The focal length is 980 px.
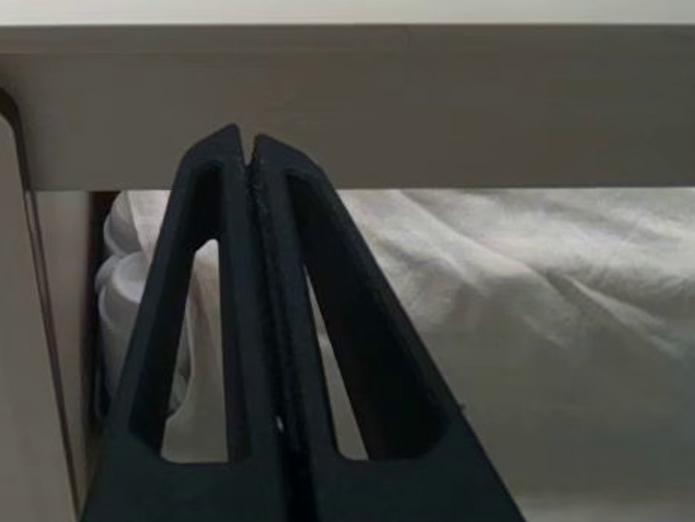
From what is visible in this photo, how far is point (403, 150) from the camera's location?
18.87 inches

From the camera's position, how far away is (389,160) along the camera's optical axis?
484 millimetres

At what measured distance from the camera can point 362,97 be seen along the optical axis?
1.473ft

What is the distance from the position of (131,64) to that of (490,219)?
0.430 metres

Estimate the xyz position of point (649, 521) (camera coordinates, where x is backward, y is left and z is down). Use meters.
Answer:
(-0.853, -0.233, 0.205)

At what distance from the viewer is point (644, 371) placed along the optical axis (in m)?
0.811

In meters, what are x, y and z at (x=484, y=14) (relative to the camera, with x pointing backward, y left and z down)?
(-0.434, -0.057, -0.106)

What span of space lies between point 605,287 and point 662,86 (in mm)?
339

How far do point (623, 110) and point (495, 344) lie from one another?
340 mm

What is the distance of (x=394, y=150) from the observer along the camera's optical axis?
1.570 feet

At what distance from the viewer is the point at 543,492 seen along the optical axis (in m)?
0.847

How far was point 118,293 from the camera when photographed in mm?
711

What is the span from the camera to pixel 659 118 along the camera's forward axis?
48.6 cm

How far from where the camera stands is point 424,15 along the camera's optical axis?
16.82 inches

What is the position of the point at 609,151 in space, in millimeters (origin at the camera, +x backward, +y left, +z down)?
(-499, -122, -53)

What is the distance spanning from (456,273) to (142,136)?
37.5cm

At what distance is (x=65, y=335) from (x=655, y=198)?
466 millimetres
